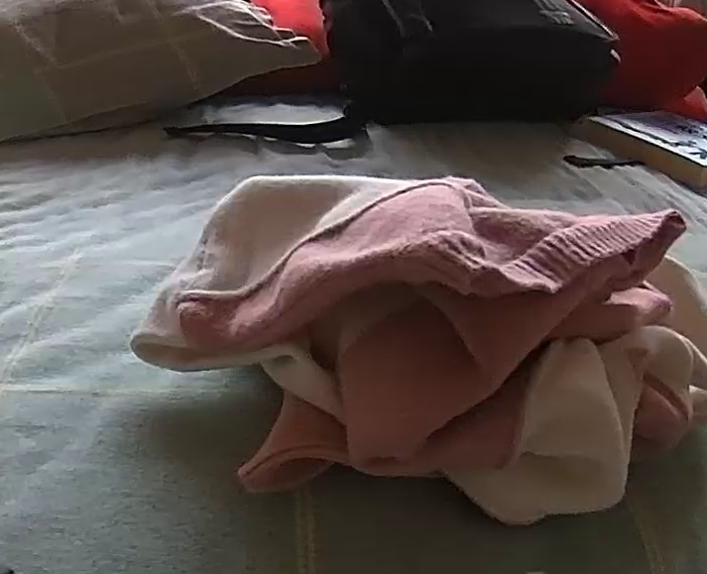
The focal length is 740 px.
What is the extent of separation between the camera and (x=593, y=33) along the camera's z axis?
81.7cm

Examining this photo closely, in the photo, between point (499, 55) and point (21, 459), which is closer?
point (21, 459)

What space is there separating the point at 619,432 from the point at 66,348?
0.957 ft

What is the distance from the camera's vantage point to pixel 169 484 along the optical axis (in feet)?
0.997

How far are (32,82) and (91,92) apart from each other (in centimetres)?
7.0

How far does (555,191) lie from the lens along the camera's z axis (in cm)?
69.8

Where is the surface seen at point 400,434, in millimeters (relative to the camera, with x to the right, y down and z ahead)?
(18, 55, 274)

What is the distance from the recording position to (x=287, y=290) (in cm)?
29.8

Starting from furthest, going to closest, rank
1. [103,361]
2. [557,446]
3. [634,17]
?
1. [634,17]
2. [103,361]
3. [557,446]

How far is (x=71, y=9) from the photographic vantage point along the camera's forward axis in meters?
0.798

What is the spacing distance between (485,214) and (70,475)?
215 mm

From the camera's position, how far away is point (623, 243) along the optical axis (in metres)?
0.326

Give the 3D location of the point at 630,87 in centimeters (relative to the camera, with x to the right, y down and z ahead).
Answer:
(43.6, -32.3, 108.1)

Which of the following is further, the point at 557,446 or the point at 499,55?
the point at 499,55

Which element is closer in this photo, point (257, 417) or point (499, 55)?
point (257, 417)

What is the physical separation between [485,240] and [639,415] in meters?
0.108

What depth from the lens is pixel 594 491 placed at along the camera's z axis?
28.1 cm

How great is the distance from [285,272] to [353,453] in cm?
8.1

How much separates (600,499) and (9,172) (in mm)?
610

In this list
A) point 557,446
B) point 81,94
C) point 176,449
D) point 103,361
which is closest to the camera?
point 557,446

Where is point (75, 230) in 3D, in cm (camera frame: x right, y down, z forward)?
(-21.2, -4.8, 54.3)

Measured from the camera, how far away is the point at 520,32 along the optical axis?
78.7 cm

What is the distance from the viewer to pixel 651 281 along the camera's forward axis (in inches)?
15.82
